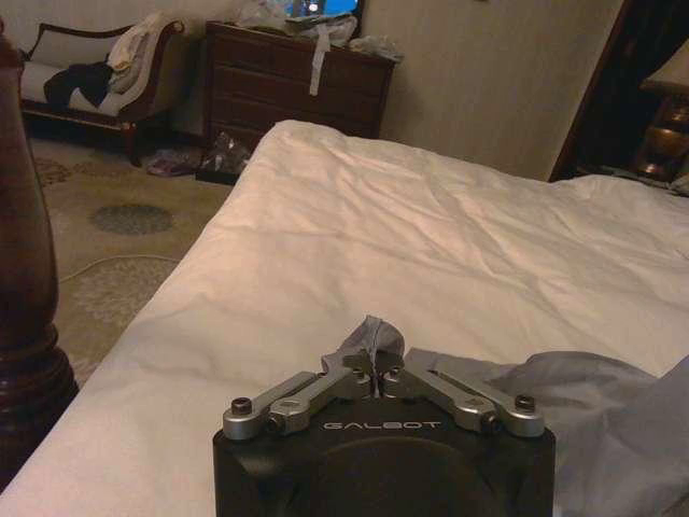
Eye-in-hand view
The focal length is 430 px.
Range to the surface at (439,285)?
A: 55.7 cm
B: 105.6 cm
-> A
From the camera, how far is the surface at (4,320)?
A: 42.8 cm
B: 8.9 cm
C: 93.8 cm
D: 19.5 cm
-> A
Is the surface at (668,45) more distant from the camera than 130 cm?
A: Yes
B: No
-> A
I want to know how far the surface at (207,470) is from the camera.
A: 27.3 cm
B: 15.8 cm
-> A
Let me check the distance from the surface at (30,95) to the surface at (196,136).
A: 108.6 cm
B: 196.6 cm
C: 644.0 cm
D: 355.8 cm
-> A
